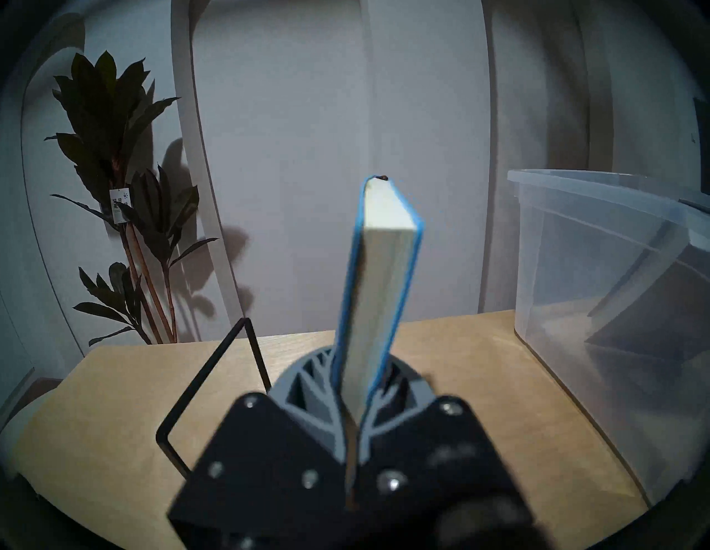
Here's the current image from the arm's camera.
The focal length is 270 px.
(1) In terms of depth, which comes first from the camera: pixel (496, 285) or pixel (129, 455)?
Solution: Pixel (129, 455).
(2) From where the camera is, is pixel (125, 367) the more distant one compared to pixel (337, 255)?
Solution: No.
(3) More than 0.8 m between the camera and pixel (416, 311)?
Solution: Yes.
